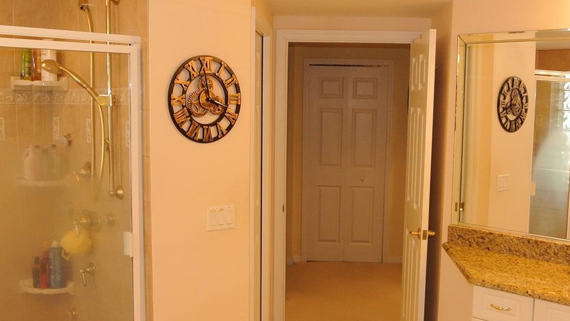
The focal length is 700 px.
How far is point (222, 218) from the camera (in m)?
3.335
